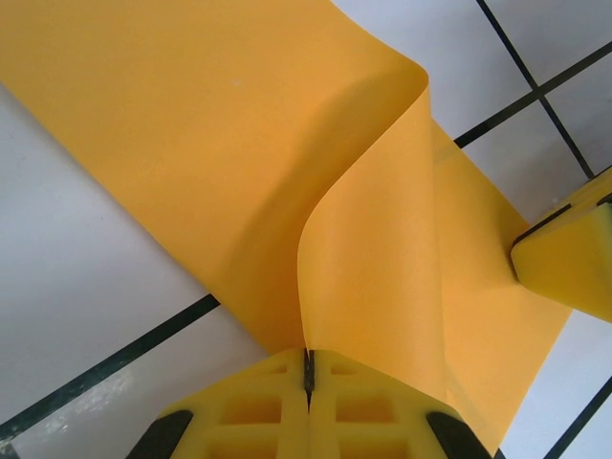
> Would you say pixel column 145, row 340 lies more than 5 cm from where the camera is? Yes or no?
yes
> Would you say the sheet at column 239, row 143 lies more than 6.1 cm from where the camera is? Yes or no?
yes
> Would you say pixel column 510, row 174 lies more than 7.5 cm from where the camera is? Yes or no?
yes
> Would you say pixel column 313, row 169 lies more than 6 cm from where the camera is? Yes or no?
yes
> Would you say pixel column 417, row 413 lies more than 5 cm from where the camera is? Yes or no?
yes
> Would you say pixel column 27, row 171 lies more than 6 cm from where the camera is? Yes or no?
yes
